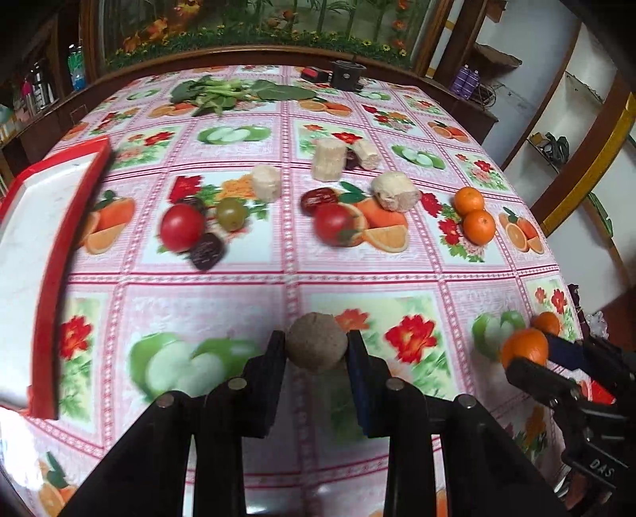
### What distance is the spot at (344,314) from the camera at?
~0.152 m.

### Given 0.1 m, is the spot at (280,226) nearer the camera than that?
No.

